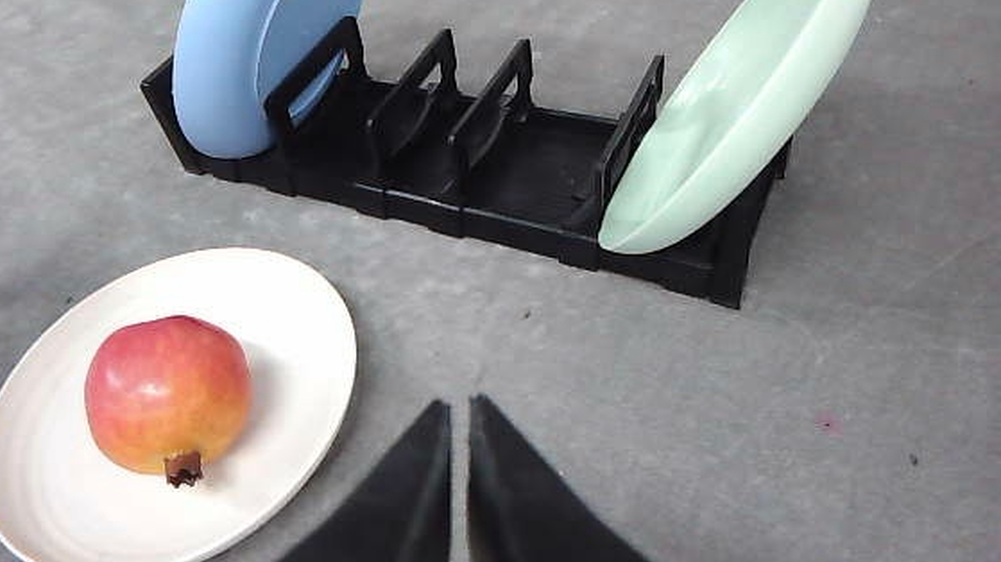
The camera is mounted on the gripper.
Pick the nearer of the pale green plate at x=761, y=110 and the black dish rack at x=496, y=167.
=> The pale green plate.
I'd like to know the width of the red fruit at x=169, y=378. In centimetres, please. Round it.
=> Roughly 8 centimetres.
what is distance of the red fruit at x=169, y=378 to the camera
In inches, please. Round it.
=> Roughly 15 inches.
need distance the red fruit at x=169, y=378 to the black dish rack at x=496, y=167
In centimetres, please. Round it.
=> Roughly 25 centimetres.
